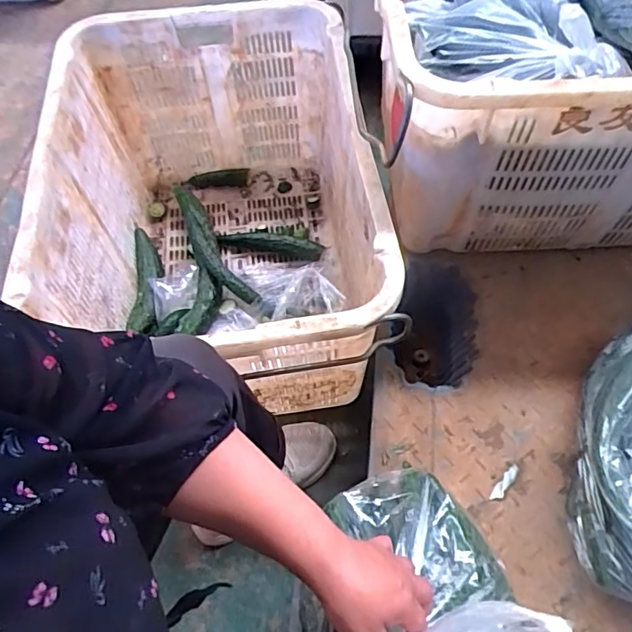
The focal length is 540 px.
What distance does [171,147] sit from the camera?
114.1 centimetres

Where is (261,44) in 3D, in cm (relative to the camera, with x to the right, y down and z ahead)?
(-9.7, -48.8, 98.1)

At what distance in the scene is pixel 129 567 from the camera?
0.944ft

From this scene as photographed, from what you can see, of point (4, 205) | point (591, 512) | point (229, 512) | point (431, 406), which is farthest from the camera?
point (4, 205)

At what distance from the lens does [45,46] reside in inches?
55.50

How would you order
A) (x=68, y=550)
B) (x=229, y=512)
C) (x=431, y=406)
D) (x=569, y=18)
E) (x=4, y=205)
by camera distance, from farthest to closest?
(x=4, y=205), (x=431, y=406), (x=569, y=18), (x=229, y=512), (x=68, y=550)

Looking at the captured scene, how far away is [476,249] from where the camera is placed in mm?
891

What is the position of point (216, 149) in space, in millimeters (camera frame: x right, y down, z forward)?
(-209, -353, 1153)

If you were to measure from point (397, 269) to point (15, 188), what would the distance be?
37.73 inches

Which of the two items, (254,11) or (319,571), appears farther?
(254,11)

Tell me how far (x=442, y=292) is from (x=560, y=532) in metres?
0.40

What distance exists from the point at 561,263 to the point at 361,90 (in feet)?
2.13

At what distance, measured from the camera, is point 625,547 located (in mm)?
582

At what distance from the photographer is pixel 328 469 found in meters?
0.87

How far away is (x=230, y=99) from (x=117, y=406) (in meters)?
0.86

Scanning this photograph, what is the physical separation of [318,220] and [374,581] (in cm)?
82.6

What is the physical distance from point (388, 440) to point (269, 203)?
612mm

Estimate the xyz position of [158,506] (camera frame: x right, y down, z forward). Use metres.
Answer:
(-0.113, 0.137, 0.391)

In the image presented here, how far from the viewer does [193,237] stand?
1032 millimetres

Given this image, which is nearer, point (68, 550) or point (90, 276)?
point (68, 550)

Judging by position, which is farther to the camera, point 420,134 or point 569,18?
point 420,134

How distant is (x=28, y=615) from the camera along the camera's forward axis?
0.23 m

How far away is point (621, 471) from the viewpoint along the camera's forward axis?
1.954ft
